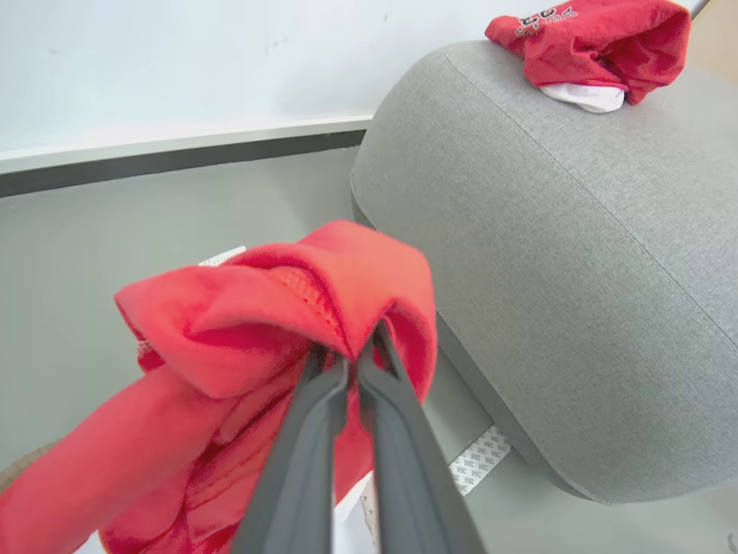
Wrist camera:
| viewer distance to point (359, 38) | 63.3 centimetres |
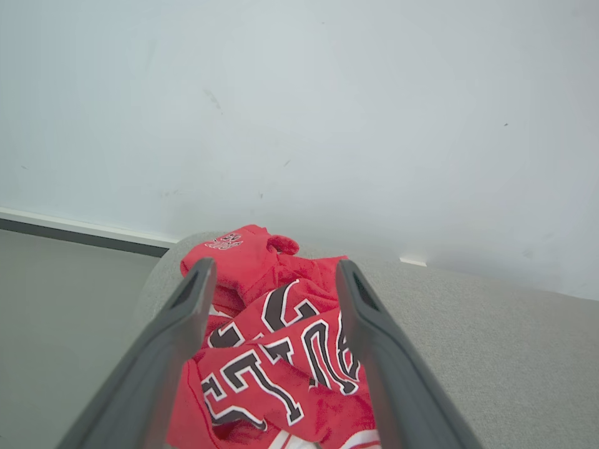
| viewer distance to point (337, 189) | 59.0 centimetres |
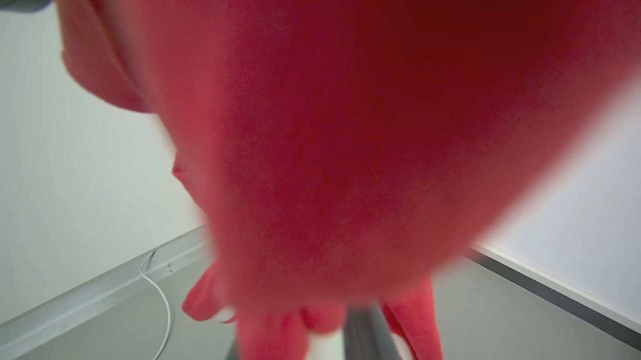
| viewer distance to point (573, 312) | 51.2 centimetres |
